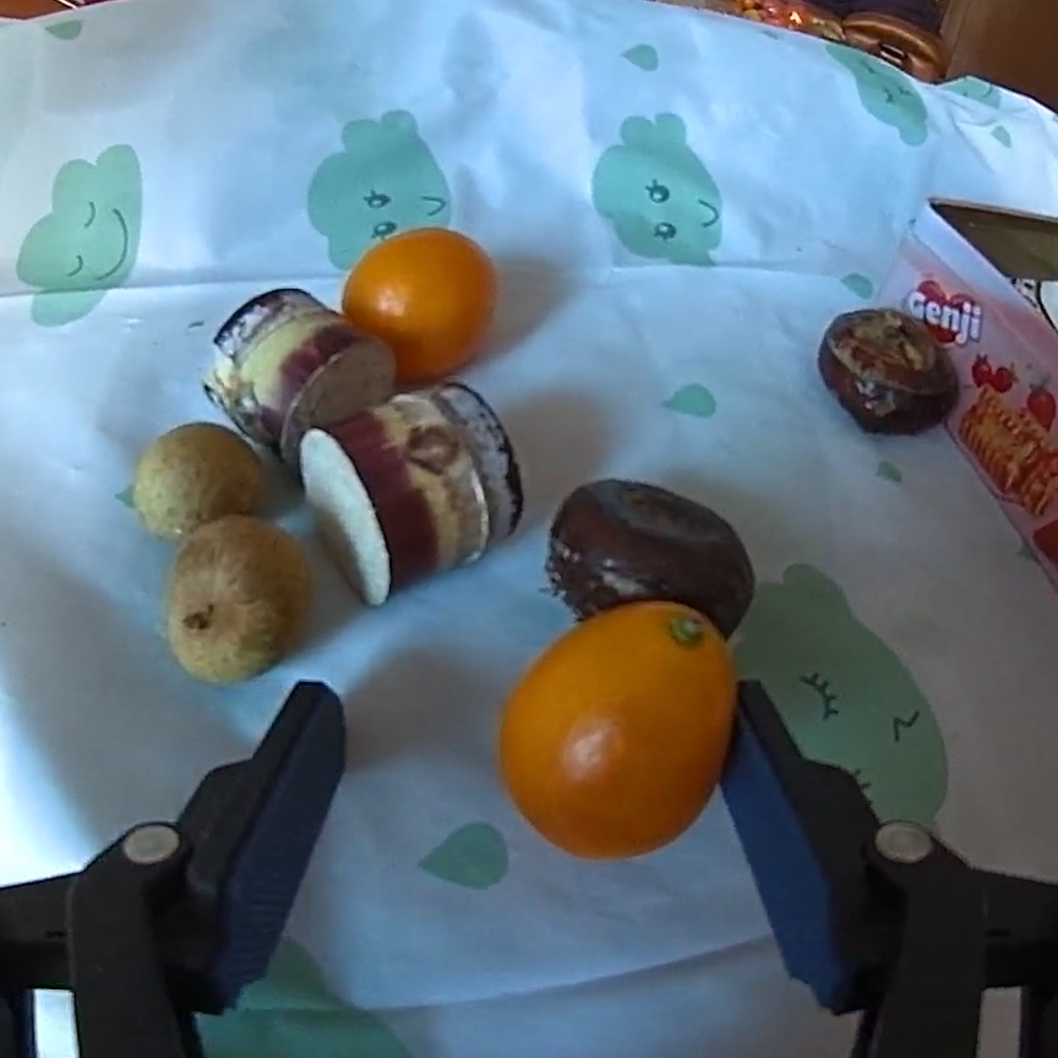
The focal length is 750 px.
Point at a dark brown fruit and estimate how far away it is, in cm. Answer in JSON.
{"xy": [652, 546], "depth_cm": 12.3}
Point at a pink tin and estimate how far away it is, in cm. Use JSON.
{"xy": [1050, 454], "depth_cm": 15.7}
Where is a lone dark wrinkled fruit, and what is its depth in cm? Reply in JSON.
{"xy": [888, 371], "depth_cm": 17.7}
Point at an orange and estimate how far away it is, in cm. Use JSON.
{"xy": [615, 730], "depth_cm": 9.3}
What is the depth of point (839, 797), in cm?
8.0
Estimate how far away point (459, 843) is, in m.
0.112
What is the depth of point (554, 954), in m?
0.101
